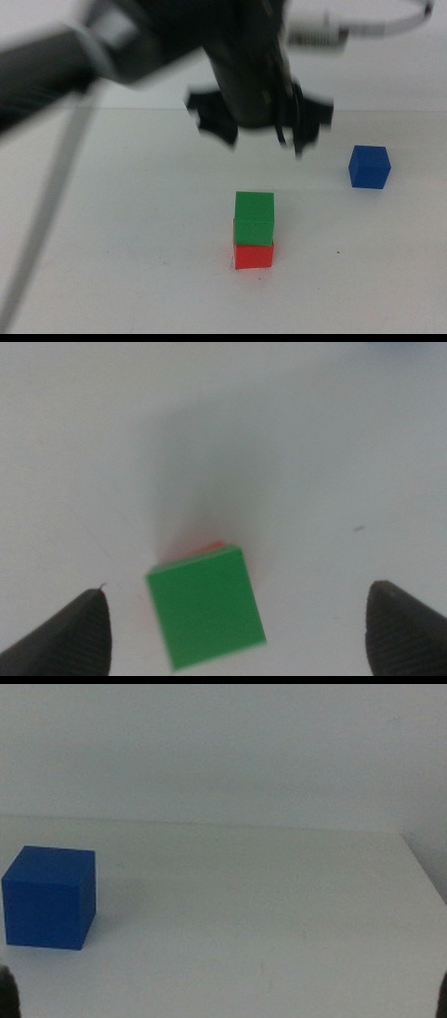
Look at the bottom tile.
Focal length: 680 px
Question: Give your best guess for how wide the blue cube seen at [48, 897] is. Use inches.
Answer: 2.5

